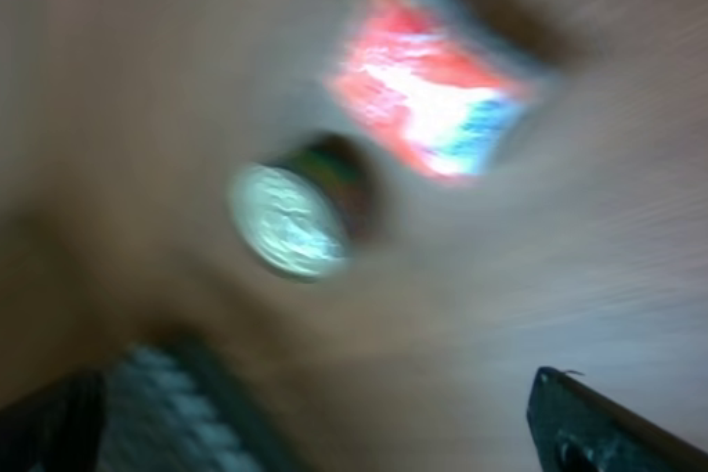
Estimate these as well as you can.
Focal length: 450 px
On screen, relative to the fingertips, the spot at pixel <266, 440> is lower.
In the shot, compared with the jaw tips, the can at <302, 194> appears higher.
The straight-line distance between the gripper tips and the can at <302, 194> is 14.9cm.
